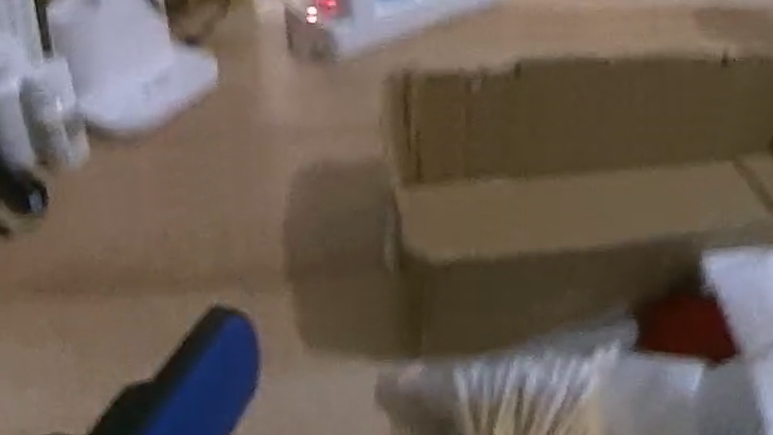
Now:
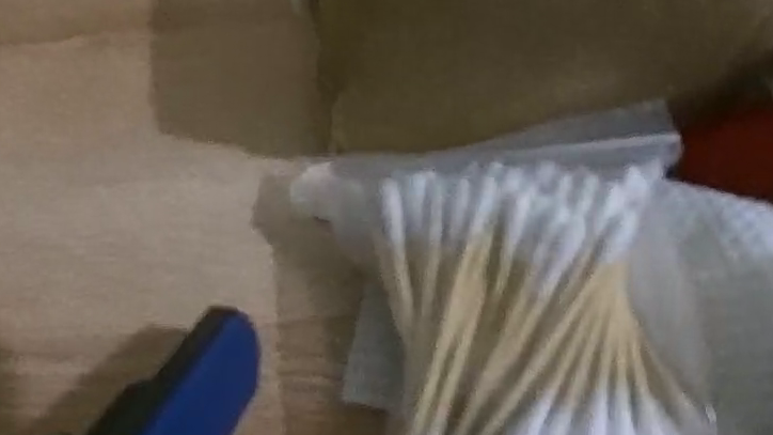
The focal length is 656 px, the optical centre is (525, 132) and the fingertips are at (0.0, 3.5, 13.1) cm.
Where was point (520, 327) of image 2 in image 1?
out of view
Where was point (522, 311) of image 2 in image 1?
[534, 434]
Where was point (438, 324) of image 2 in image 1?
out of view
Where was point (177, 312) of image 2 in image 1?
out of view
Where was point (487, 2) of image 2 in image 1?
[506, 268]
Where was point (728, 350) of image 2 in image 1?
out of view
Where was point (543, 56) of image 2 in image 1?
[547, 290]
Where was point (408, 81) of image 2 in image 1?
[464, 313]
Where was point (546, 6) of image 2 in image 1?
[541, 266]
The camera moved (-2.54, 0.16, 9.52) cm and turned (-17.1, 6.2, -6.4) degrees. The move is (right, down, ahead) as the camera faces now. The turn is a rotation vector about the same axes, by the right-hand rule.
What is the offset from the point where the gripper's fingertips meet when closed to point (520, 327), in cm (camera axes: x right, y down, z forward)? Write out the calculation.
Same point in image 1: out of view, so can't triangulate
Estimated depth ≈ 11.0 cm
Right of the camera = (x - centre x) × depth / focal length = (520 - 525) × 11.0 / 656 = -0.1 cm
Down from the camera = (y - centre y) × depth / focal length = (327 - 132) × 11.0 / 656 = 3.3 cm
Offset = (right, down, depth) - fingertips = (-0.1, 3.3, 11.0) - (0.0, 3.5, 13.1) = (-0.1, -0.2, -2.1) cm
Between the fingers? yes
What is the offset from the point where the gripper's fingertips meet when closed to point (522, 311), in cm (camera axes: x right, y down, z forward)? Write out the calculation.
Same point in image 1: (534, 434)
Lens distortion: too large to triangulate
Estimated depth ≈ 11.1 cm
Right of the camera = (x - centre x) × depth / focal length = (522 - 525) × 11.1 / 656 = -0.1 cm
Down from the camera = (y - centre y) × depth / focal length = (311 - 132) × 11.1 / 656 = 3.0 cm
Offset = (right, down, depth) - fingertips = (-0.1, 3.0, 11.1) - (0.0, 3.5, 13.1) = (-0.1, -0.5, -2.0) cm
Between the fingers? yes
